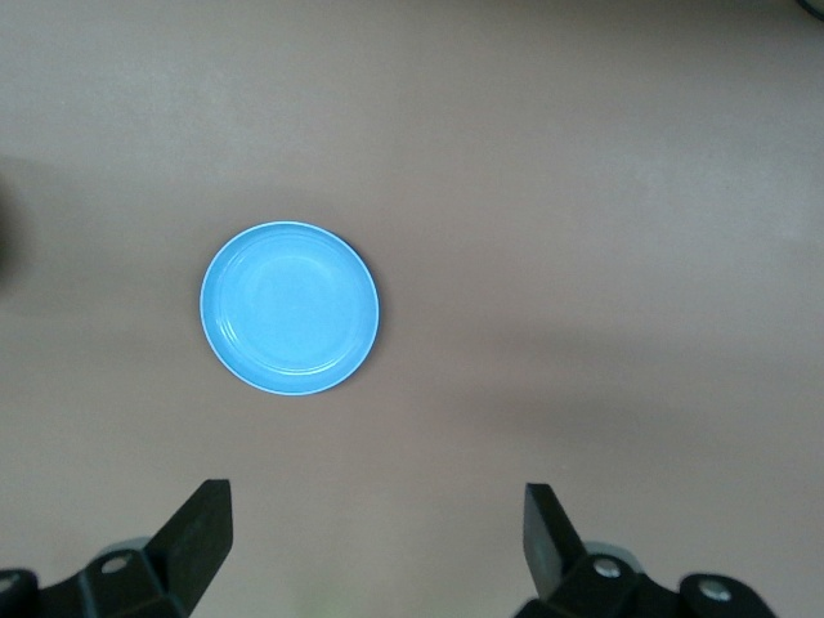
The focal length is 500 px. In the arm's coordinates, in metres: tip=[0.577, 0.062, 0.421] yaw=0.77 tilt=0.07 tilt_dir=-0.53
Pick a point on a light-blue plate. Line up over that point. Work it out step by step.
Light-blue plate: at (287, 292)
Where the gripper would land: (394, 295)
Offset right in the image ~ -0.120 m
Offset up in the image ~ 0.008 m
Image right, in the arm's axes = (cos(yaw), sin(yaw)) = (cos(0.77), sin(0.77)) = (0.718, 0.696)
Image up, in the arm's axes = (-sin(yaw), cos(yaw)) = (-0.696, 0.718)
Move = offset right * image right + offset up * image up = -0.120 * (0.718, 0.696) + 0.008 * (-0.696, 0.718) = (-0.092, -0.078) m
Goal = tip + move = (0.577, 0.062) + (-0.092, -0.078) = (0.485, -0.016) m
Distance to move = sqrt((-0.092)**2 + (-0.078)**2) = 0.121 m
Lined up before the move (within 0.02 m)? 0.121 >= 0.02, so no
